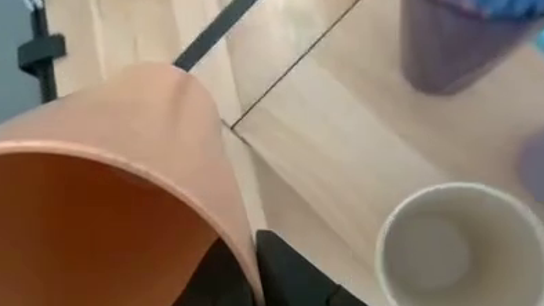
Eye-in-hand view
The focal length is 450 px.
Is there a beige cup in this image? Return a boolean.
True

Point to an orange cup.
54,265

